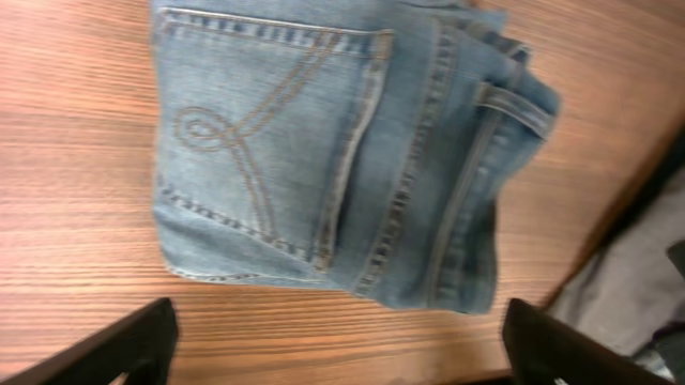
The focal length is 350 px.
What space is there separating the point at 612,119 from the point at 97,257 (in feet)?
1.612

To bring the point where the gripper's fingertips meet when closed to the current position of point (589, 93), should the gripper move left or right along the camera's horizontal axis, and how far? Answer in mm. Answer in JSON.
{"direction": "right", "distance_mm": 236}

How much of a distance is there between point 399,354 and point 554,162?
0.943 feet

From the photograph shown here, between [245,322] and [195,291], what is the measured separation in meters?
0.062

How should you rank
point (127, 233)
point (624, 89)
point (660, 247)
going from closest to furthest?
point (127, 233) < point (624, 89) < point (660, 247)

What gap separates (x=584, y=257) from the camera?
45.1cm

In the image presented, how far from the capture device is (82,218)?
24.9cm

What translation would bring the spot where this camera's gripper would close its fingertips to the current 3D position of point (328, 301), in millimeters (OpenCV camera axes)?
(-15, 77, 261)

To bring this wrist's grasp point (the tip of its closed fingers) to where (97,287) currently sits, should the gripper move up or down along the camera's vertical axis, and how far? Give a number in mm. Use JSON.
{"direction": "down", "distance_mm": 42}

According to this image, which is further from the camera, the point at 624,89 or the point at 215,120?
the point at 624,89

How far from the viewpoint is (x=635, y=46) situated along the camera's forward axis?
32.0 cm

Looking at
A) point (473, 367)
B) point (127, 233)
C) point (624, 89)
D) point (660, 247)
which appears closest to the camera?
point (127, 233)

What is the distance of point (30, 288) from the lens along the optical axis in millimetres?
262

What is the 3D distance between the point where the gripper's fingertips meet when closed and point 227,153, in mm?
149

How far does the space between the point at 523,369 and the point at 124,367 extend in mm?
92

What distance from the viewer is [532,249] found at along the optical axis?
1.351 feet

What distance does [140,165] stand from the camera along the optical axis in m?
0.245

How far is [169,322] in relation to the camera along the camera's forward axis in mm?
92

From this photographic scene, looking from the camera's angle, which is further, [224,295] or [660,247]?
[660,247]

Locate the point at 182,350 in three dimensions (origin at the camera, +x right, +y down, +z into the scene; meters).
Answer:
(-0.155, 0.151, 0.331)

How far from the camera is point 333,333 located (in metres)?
0.380

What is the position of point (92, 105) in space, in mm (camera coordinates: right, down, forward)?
(-161, -56, 220)

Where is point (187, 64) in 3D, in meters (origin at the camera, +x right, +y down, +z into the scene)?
(-0.090, -0.075, 0.200)

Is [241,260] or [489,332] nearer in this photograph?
[241,260]

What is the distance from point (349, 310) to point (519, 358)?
0.299 meters

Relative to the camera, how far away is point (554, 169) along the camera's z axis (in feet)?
1.188

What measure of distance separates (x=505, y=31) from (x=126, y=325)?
31.2 cm
